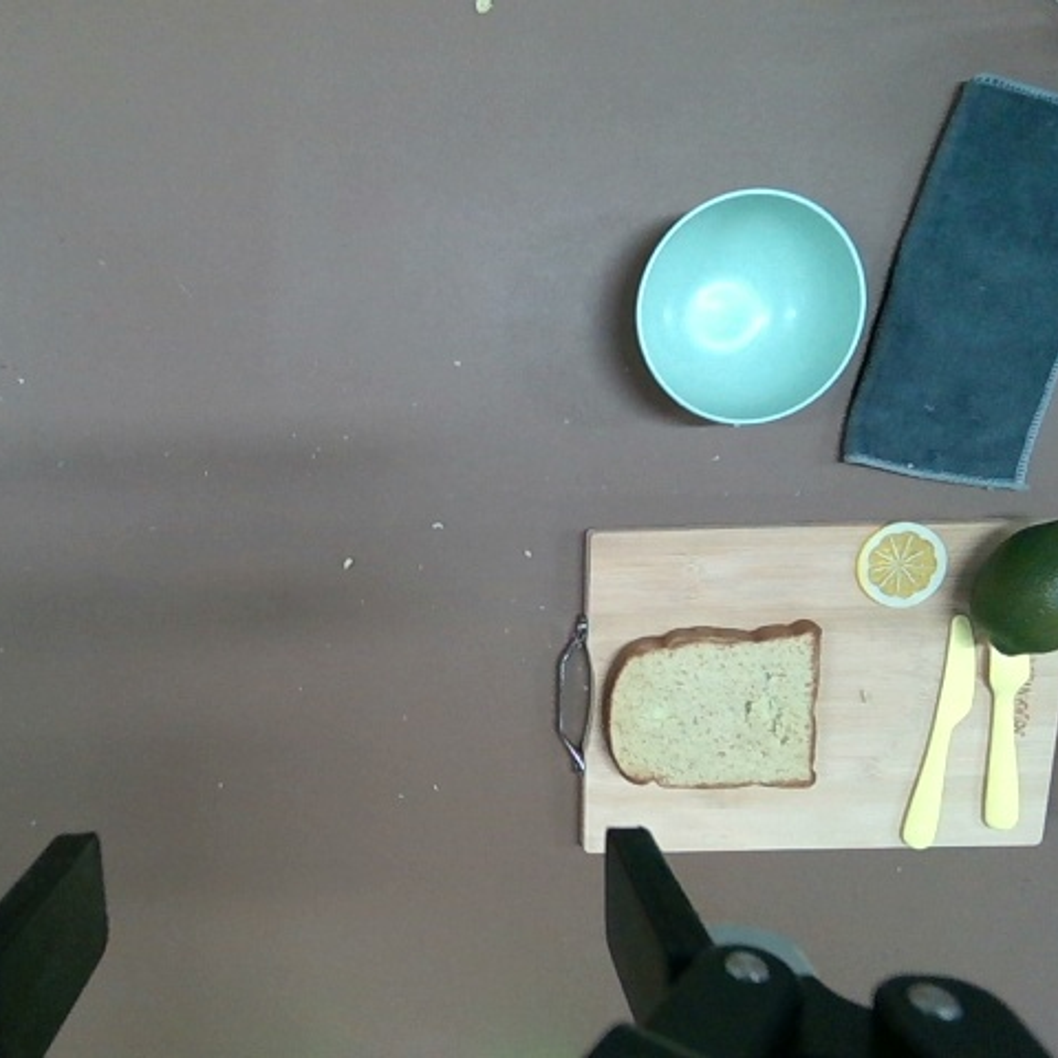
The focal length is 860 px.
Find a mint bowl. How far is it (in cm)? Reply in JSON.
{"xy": [752, 305], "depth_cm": 53.1}
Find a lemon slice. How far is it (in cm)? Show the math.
Pixel: (902, 565)
Edge pixels: (856, 565), (946, 565)
Size in pixels = 946 - 856 = 90 px
Actual size ≈ 6.0 cm
Depth = focal length * actual size / size in pixels = 860 * 6.0 / 90 = 57.3 cm
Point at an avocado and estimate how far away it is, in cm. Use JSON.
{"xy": [1039, 583], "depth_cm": 50.8}
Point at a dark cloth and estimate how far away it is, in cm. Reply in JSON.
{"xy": [992, 276], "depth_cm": 53.3}
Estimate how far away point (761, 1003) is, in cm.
9.7
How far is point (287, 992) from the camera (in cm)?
65.4
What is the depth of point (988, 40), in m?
0.51
